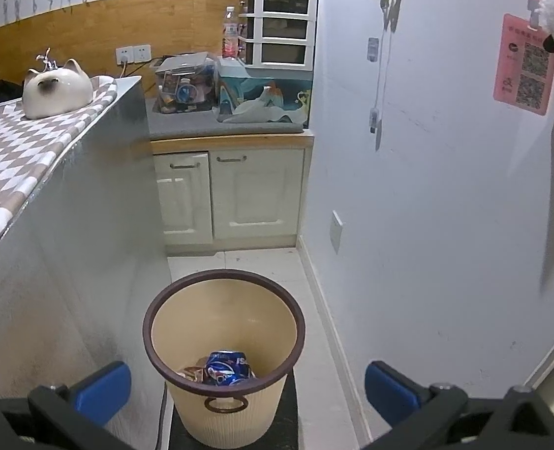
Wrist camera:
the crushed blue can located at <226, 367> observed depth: 0.660 meters
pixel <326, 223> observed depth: 1.194 meters
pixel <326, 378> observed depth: 1.035 meters
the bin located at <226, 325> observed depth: 0.681 meters
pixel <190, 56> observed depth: 1.456 meters
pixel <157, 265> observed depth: 1.080 meters
